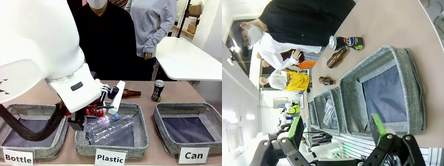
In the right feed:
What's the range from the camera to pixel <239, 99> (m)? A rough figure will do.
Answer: About 2.83m.
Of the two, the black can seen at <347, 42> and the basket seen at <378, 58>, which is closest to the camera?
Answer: The basket.
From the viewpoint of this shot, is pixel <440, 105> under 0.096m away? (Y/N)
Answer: N.
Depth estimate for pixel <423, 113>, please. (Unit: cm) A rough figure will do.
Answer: About 24cm.
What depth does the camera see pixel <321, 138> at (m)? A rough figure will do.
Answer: About 2.61m.
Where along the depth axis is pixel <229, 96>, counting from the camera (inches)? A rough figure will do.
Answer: About 88in.
